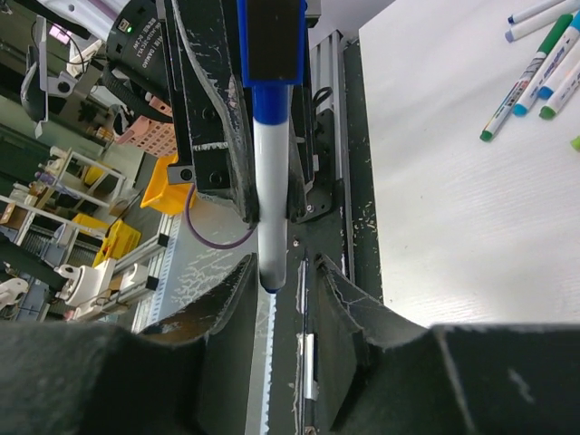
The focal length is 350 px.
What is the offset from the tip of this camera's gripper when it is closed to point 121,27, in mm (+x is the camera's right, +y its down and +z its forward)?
(-108, -142, 80)

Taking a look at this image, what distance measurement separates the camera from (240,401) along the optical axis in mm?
90

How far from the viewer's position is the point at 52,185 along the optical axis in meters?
4.014

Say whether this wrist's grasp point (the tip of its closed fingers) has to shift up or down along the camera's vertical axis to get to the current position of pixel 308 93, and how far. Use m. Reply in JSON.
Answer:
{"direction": "up", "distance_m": 0.079}

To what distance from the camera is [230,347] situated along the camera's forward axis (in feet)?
0.250

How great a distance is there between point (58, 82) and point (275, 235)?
2.905 feet

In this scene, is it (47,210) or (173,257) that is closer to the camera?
(173,257)

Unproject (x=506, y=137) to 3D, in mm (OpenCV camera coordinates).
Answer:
(214, -81, 347)

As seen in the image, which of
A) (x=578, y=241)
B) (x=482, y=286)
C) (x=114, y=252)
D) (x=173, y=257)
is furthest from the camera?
(x=114, y=252)

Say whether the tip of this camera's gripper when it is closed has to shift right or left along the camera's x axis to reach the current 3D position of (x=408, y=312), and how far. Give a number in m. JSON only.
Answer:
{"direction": "right", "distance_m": 0.118}

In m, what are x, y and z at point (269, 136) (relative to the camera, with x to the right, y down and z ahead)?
(-0.005, -0.021, 0.089)

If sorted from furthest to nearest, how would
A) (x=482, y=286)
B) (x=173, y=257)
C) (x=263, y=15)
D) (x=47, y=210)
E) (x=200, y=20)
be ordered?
(x=47, y=210), (x=173, y=257), (x=482, y=286), (x=200, y=20), (x=263, y=15)

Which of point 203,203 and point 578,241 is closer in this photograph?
point 578,241

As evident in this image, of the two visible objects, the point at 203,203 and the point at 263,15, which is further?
the point at 203,203

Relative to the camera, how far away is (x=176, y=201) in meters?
0.800

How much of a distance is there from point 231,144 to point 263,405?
396 millimetres

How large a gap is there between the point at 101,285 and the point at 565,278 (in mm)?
990

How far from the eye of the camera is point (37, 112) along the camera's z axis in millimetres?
615

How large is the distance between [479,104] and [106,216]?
15.146 feet

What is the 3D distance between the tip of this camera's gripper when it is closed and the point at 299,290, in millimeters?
317

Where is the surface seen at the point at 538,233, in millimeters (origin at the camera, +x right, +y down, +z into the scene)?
(208, 12, 292)

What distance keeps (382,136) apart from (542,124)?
0.610ft

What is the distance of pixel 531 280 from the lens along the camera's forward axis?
0.926 ft

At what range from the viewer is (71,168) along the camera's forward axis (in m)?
4.432

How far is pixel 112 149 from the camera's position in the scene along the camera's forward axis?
186.43 inches

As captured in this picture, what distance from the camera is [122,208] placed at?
13.830 feet

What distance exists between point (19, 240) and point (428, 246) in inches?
143.97
